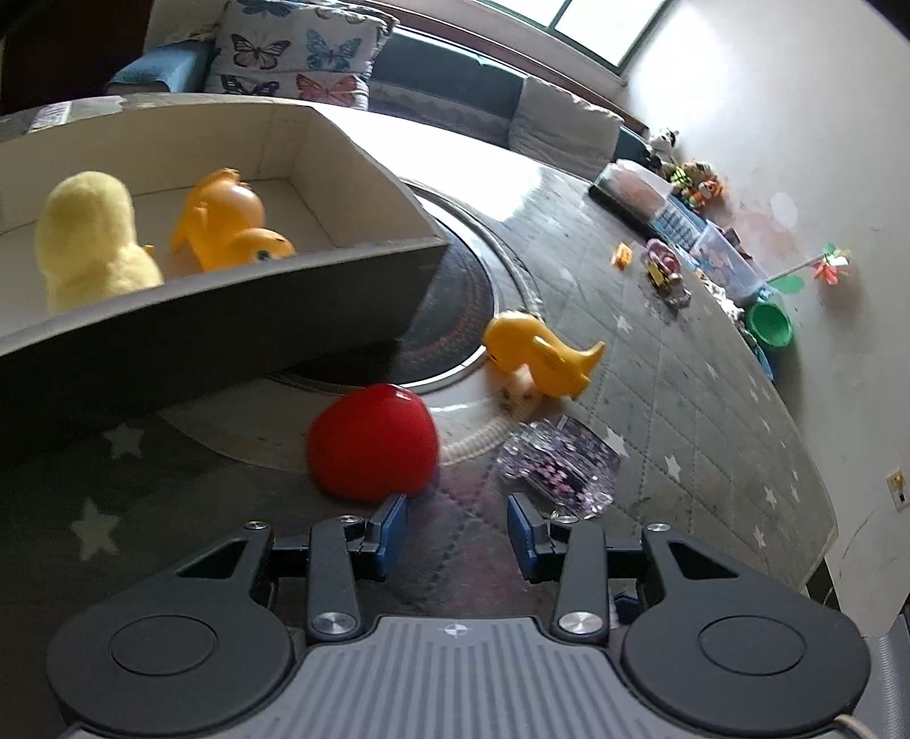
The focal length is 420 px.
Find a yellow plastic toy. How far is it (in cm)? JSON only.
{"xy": [541, 356], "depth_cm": 24.3}
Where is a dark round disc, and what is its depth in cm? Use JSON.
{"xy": [455, 307], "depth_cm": 29.0}
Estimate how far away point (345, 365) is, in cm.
22.0
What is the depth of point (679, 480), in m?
0.282
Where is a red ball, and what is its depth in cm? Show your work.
Pixel: (373, 441)
Edge pixels: (305, 456), (437, 432)
Apparent size = sqrt((437 - 305)**2 + (456 - 432)**2) = 134 px
Physical size ~ 5.8 cm
Depth = focal length * physical size / apparent size = 420 * 5.8 / 134 = 18.2 cm
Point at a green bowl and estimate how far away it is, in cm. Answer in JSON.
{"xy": [768, 324], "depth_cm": 159.2}
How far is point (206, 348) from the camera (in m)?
0.144
